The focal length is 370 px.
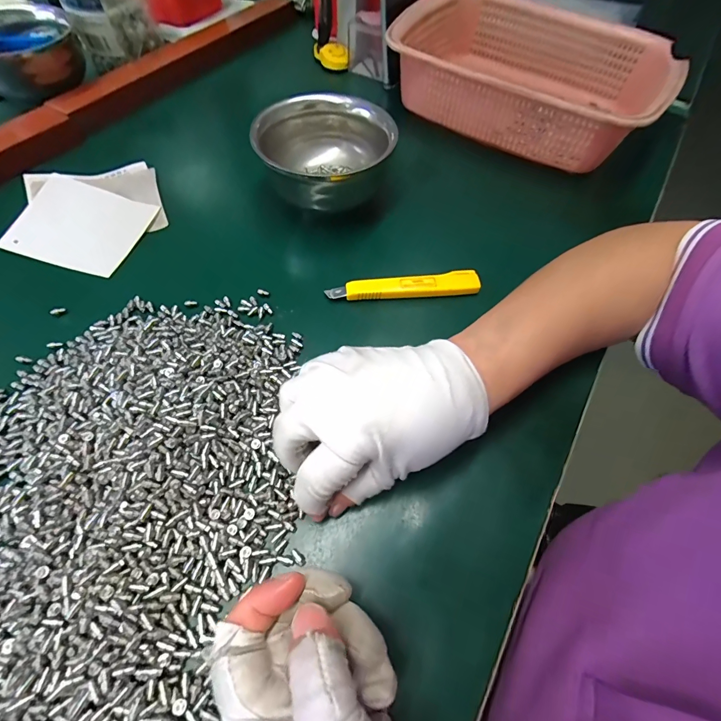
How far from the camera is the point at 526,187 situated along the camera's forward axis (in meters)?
0.447

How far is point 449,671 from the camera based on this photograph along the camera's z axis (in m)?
0.203

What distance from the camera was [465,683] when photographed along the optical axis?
199 mm

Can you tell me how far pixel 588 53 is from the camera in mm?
476

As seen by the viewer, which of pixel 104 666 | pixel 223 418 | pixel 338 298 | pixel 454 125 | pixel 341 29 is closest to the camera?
pixel 104 666

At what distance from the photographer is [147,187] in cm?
36.9

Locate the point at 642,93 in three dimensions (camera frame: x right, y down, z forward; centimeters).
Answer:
(37.7, -35.7, 49.8)

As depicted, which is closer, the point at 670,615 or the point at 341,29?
the point at 670,615

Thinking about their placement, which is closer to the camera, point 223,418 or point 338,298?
point 223,418

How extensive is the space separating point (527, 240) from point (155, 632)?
542 mm

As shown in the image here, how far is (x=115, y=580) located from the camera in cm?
19.7

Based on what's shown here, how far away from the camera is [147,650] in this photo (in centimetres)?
18.5

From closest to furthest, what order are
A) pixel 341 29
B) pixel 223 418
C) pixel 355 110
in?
pixel 223 418
pixel 355 110
pixel 341 29

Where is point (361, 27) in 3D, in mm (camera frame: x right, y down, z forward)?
(1, -423, 476)

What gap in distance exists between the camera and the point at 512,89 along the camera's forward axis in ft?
1.193

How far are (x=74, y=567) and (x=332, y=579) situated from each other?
0.144m

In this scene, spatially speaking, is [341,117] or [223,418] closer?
[223,418]

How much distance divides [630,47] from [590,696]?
0.654 metres

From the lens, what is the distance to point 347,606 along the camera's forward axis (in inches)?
6.67

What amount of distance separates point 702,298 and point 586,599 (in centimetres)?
20.1

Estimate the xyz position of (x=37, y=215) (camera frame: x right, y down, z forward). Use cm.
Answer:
(-29.9, -13.5, 34.6)

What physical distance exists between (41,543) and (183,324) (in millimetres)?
159

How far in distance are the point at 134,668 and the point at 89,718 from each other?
0.024m
